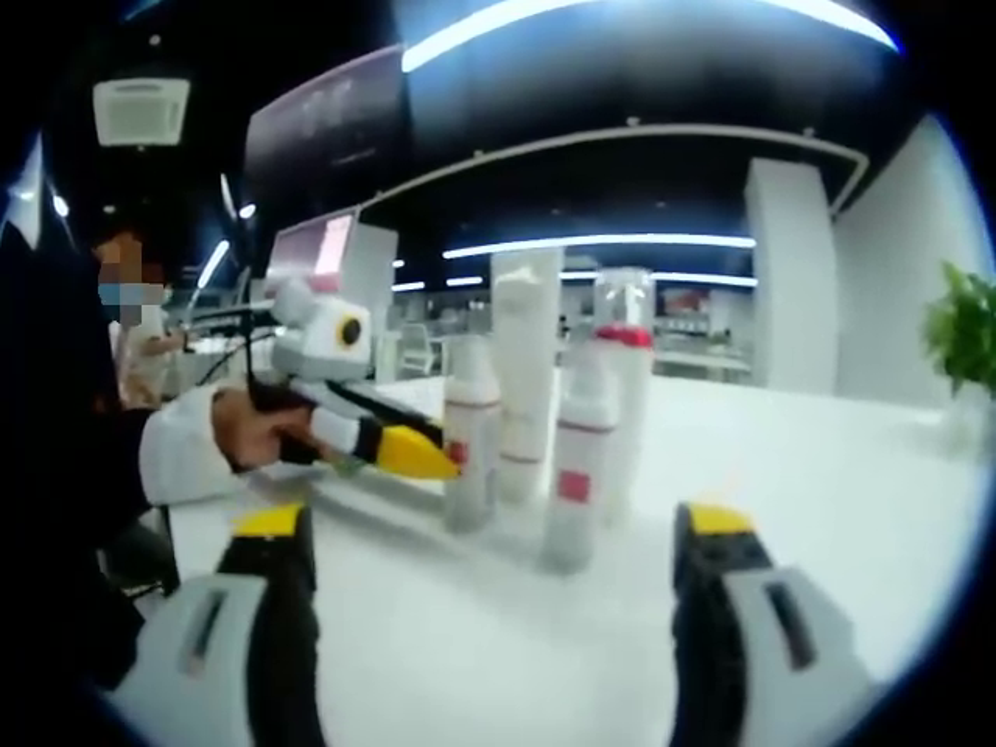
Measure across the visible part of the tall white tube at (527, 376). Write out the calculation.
Real size: about 18.4 cm
Opposite edges: (527, 252), (527, 500)
Size in the image = 500 - 252 = 248 px
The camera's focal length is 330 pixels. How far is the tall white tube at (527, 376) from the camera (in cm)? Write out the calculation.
Depth = focal length * real size / size in the image = 330 * 18.4 / 248 = 24.5 cm
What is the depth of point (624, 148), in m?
2.48
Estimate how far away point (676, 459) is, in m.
0.32
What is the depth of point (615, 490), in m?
0.20
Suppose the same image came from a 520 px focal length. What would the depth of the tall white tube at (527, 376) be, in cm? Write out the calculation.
Depth = focal length * real size / size in the image = 520 * 18.4 / 248 = 38.6 cm
